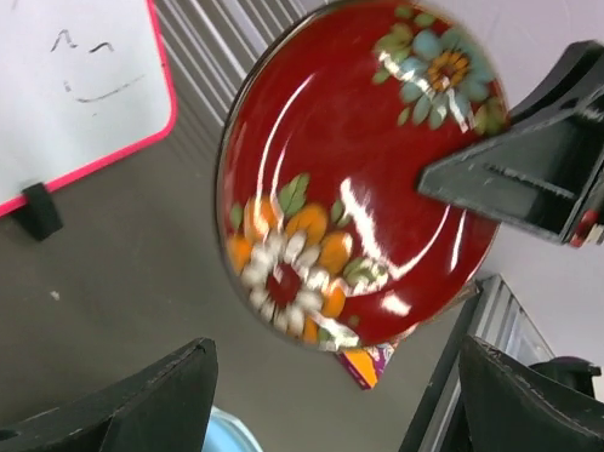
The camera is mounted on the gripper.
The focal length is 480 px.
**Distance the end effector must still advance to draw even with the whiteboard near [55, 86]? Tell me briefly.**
Estimated 19.5 centimeters.

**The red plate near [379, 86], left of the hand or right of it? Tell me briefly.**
Easy: right.

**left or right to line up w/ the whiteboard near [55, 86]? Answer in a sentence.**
Pretty sure it's left.

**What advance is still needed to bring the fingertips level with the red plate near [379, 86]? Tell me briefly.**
Around 11.9 centimeters to go.

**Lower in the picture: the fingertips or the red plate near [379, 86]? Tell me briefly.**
The fingertips are lower in the picture.

